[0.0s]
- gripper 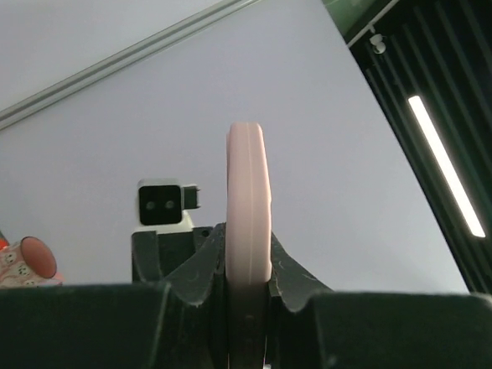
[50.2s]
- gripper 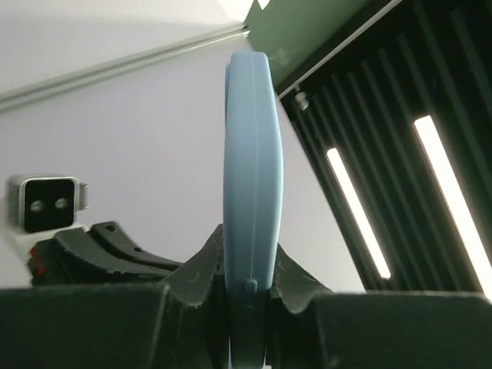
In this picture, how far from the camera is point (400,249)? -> 241.9 cm from the camera.
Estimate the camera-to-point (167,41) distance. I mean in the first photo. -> It's roughly 78.4 cm from the lens.
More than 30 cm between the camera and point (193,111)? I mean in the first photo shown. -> yes
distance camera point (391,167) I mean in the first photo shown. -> 84.4 cm.
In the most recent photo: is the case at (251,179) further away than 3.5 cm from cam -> yes
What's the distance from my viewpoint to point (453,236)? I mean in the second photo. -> Close to 200.9 cm.
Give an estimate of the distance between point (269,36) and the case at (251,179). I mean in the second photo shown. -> 205.8 cm or so.
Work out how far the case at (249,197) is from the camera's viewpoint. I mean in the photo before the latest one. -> 9.3 cm.
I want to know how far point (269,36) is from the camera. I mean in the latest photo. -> The camera is 193.5 cm from point (269,36).
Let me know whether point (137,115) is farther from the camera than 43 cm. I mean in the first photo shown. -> yes
